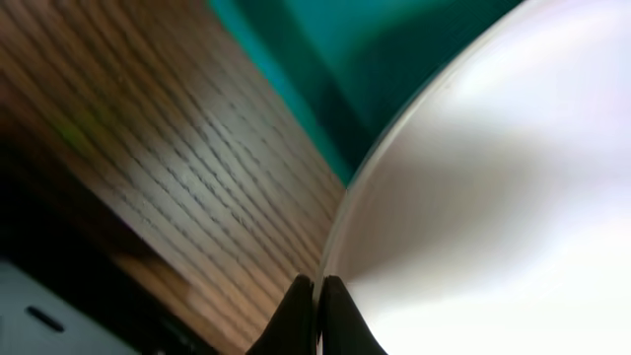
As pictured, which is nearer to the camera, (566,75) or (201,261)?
(566,75)

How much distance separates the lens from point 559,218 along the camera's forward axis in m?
0.11

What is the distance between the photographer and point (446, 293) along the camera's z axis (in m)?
0.11

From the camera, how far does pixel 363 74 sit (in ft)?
0.34

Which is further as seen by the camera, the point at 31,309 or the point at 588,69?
the point at 31,309

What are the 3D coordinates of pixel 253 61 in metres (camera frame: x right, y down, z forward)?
(-0.020, -0.037, 0.102)

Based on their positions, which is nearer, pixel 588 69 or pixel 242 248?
pixel 588 69

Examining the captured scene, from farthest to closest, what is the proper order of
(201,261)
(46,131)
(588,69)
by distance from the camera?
1. (201,261)
2. (46,131)
3. (588,69)

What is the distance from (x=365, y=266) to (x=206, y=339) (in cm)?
10.8

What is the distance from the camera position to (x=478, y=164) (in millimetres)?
104

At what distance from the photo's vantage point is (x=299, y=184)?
0.12m

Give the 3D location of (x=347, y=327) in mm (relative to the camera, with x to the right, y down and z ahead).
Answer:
(6, 30, 63)

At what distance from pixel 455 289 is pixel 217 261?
0.10m

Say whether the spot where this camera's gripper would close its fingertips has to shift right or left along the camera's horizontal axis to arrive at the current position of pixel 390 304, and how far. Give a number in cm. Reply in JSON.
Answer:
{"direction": "right", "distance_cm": 2.6}

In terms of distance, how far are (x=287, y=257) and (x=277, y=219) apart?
2.0 centimetres

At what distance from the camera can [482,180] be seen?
106mm

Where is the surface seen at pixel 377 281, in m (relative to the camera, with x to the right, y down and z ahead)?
(0.020, 0.034, 0.107)

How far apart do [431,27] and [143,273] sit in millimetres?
152

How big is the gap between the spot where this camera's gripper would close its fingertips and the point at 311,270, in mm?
46

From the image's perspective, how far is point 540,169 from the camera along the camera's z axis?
0.349ft

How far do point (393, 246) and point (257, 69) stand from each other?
73mm

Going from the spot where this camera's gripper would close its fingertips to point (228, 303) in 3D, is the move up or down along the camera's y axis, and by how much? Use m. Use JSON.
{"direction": "down", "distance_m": 0.026}

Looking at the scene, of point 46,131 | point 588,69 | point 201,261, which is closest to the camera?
point 588,69

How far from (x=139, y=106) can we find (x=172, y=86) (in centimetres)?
1.4

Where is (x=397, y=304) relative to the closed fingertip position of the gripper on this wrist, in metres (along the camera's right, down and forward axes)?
(0.028, 0.009, 0.013)

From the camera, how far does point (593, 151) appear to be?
105 mm

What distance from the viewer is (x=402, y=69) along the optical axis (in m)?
0.10
